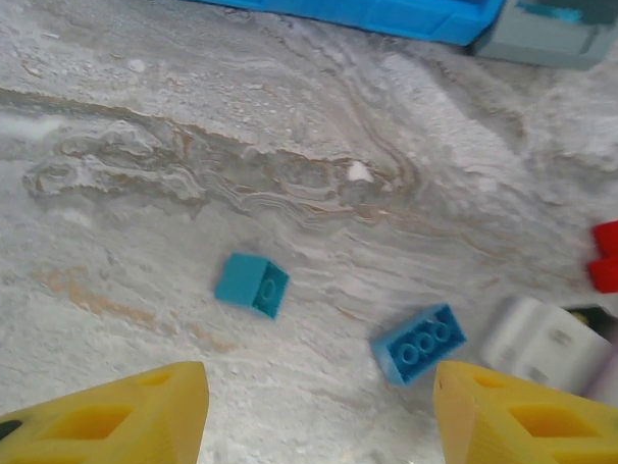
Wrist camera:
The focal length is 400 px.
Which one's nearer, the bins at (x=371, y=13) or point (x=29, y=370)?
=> point (x=29, y=370)
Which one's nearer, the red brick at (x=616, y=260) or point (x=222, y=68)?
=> point (x=222, y=68)
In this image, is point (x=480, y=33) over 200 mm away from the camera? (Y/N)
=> Y
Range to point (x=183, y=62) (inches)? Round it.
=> around 11 in
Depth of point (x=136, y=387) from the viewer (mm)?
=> around 76 mm
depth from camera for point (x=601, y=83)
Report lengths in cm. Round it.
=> around 47 cm
